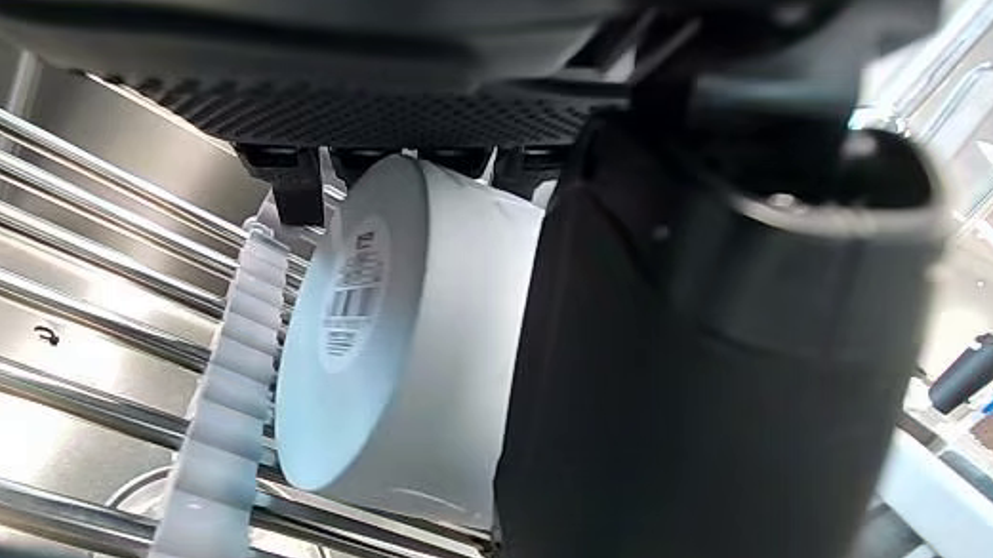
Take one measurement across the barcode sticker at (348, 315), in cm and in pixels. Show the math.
True size ≈ 2.9 cm
Edge pixels: (331, 369), (380, 221)
Apparent size = √((380 − 331)² + (369 − 221)²) = 156 px
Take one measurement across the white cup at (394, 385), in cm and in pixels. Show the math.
True size ≈ 5.9 cm
Edge pixels: (374, 508), (431, 164)
Apparent size = √((431 − 374)² + (508 − 164)²) = 349 px
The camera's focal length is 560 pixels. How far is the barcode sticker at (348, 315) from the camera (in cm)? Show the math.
Depth = focal length × true size ÷ apparent size = 560 × 2.9 ÷ 156 = 10.4 cm
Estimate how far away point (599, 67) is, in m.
0.06
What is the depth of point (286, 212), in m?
0.14
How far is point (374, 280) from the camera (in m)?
0.10
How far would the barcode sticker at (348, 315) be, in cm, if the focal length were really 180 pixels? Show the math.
Depth = focal length × true size ÷ apparent size = 180 × 2.9 ÷ 156 = 3.3 cm
